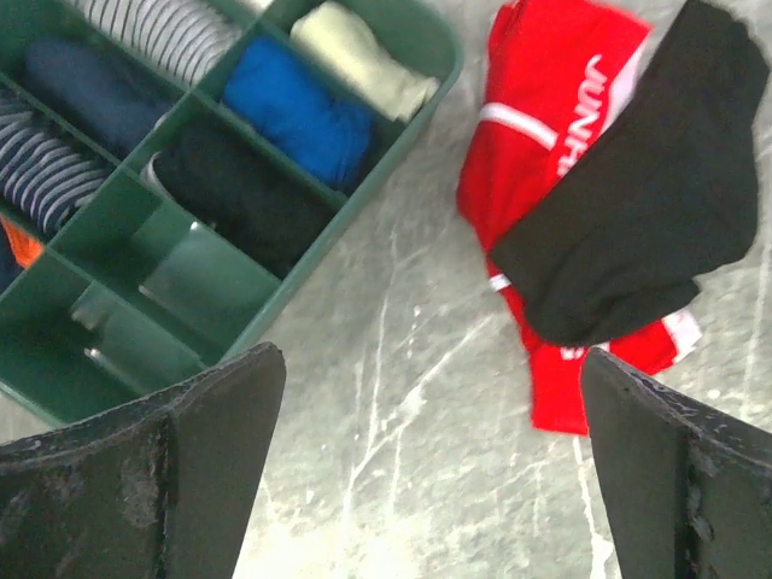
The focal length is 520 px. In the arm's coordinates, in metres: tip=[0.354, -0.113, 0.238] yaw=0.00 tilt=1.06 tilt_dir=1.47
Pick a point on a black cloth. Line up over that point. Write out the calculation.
Black cloth: pixel (645, 217)
Going straight down, the gripper lands at: (389, 367)
Error right in the image ≈ 0.176 m
Error up in the image ≈ 0.107 m
Image right, in the arm's axes = (cos(yaw), sin(yaw)) = (cos(0.00), sin(0.00)) = (1.000, 0.000)
Image up, in the arm's axes = (-sin(yaw), cos(yaw)) = (0.000, 1.000)
Move = error right * image right + error up * image up = 0.176 * (1.000, 0.000) + 0.107 * (0.000, 1.000) = (0.176, 0.107) m
Goal = tip + move = (0.354, -0.113) + (0.176, 0.107) = (0.530, -0.006) m
Distance to move = sqrt(0.176^2 + 0.107^2) = 0.206 m
Lined up before moving (within 0.02 m)? 0.206 >= 0.02, so no
